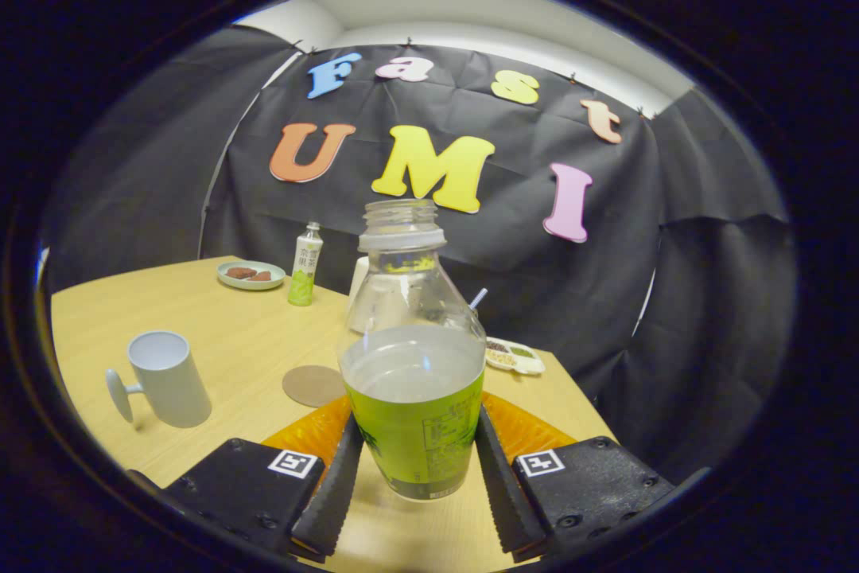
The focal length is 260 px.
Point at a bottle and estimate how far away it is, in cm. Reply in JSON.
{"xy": [411, 339], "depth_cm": 9.5}
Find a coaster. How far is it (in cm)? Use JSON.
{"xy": [312, 383], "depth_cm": 30.7}
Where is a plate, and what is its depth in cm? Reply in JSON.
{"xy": [252, 285], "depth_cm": 56.8}
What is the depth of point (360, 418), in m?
0.101
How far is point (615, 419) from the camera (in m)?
0.556
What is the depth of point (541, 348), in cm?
73.6
